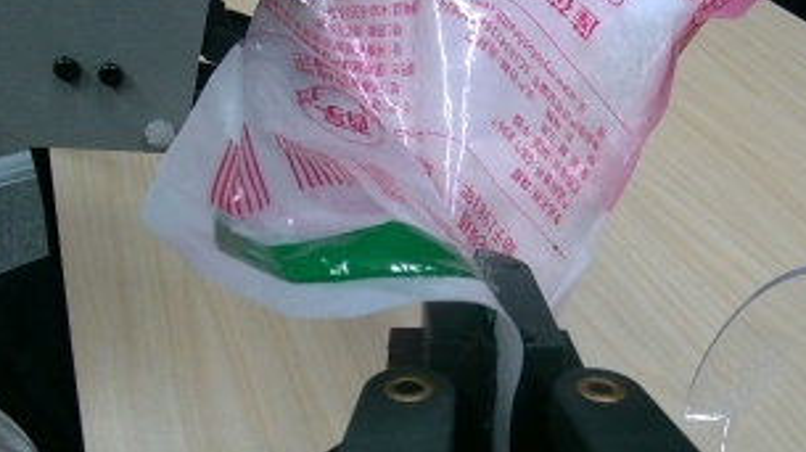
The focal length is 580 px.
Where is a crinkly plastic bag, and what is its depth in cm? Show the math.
Position in the image: (432, 104)
Edge pixels: (254, 19), (609, 207)
Size in pixels = sqrt((609 - 254)^2 + (207 - 19)^2) = 402 px
Real size ≈ 10.1 cm
Distance = focal length * real size / size in pixels = 580 * 10.1 / 402 = 14.6 cm
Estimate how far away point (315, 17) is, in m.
0.141
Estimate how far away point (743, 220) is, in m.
0.348
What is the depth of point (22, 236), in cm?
117.9
